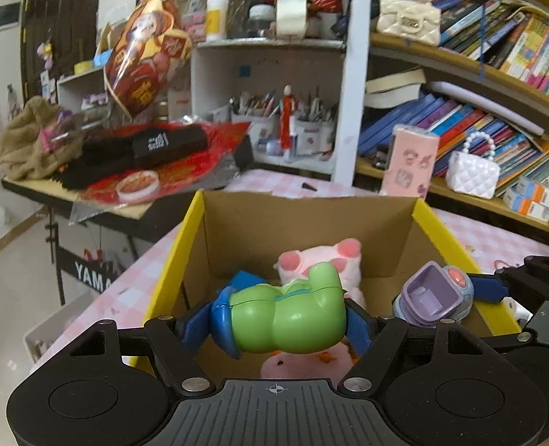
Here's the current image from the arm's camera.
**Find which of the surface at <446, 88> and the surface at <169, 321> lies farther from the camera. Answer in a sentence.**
The surface at <446, 88> is farther.

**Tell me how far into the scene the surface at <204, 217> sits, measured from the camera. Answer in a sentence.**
The camera is 0.270 meters from the surface at <204, 217>.

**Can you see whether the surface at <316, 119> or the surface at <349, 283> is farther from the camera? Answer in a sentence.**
The surface at <316, 119> sits farther back.

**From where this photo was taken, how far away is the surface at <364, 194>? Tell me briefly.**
0.531 meters from the camera.

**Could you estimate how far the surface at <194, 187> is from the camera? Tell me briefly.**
Roughly 0.462 meters.

